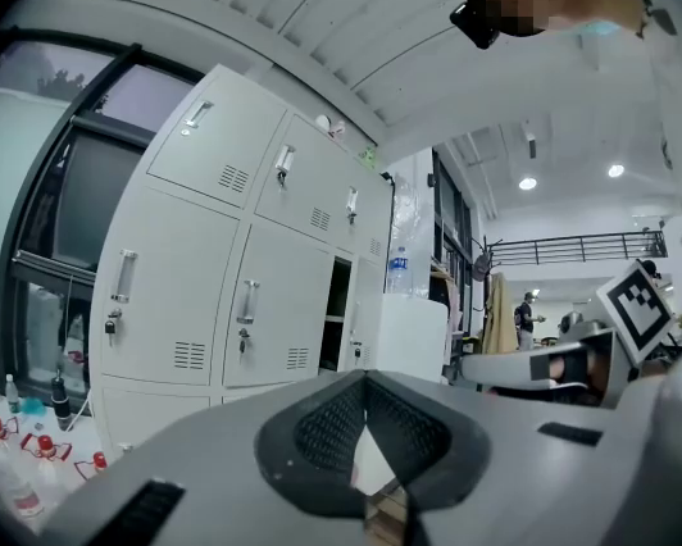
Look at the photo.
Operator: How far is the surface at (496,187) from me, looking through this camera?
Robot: 437.8 centimetres
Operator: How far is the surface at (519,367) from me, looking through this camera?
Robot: 10.2 centimetres
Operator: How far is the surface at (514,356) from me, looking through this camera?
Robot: 10.8 centimetres
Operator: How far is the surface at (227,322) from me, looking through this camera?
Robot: 43.2 centimetres
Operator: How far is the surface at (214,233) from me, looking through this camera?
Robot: 42.6 centimetres
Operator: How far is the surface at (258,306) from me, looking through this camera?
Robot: 48.4 centimetres
